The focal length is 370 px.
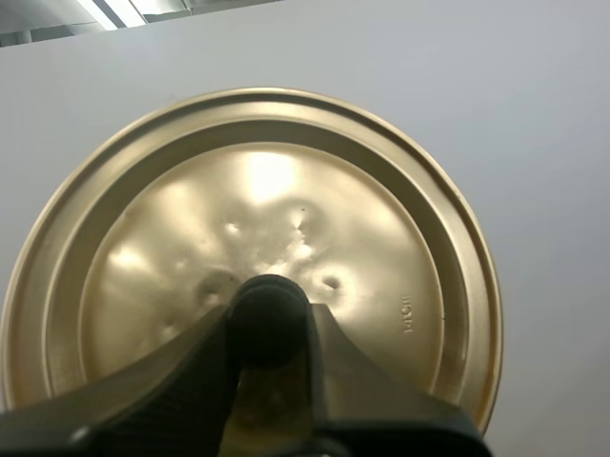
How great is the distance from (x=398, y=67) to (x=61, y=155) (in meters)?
0.393

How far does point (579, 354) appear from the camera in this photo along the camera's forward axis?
1.392 ft

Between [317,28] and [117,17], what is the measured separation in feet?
2.182

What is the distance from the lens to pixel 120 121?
41.7cm

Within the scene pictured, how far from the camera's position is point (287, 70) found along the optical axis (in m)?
0.421

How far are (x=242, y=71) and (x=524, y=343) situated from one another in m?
0.448

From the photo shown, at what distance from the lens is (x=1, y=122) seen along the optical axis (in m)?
0.413

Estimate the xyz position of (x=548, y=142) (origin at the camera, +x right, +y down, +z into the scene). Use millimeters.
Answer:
(267, -96, 414)

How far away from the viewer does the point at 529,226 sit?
1.353 feet

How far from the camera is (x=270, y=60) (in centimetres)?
42.2

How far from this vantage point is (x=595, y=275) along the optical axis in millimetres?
418

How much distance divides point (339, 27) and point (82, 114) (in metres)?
0.310

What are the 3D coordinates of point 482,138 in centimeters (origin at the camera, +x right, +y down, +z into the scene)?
(19.1, -10.0, 41.3)

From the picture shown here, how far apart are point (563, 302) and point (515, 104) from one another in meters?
0.233

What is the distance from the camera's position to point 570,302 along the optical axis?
41.9 cm

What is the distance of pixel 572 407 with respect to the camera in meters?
0.429

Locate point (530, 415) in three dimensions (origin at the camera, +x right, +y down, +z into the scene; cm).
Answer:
(25.5, 22.0, 42.7)

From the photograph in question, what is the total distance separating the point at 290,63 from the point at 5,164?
13.26 inches
